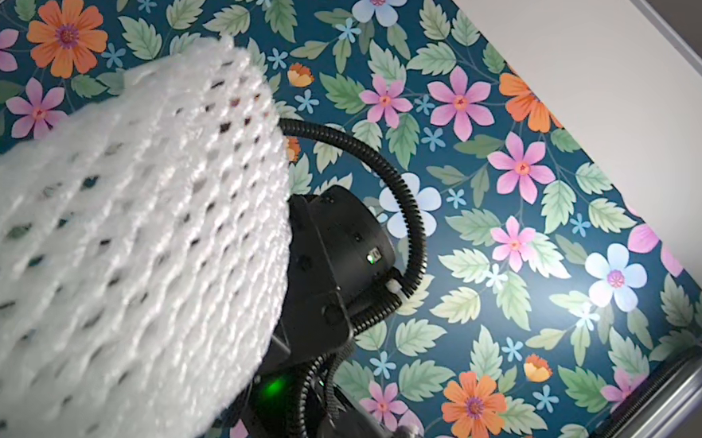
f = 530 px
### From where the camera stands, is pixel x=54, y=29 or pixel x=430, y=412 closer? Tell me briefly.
Comparing pixel x=54, y=29 and pixel x=430, y=412, the smaller distance from the camera belongs to pixel x=54, y=29.

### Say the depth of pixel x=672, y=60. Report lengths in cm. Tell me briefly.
Along the camera's viewing axis, pixel x=672, y=60 is 104.7 cm out.

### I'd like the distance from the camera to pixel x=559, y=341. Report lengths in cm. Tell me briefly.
From the lens, pixel x=559, y=341 is about 94.1 cm away.

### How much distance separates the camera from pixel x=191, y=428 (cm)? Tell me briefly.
The z-distance from the camera to pixel x=191, y=428 is 11.9 cm.

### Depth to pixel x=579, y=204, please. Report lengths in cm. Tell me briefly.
Relative to the camera, pixel x=579, y=204 sits at a depth of 95.1 cm.

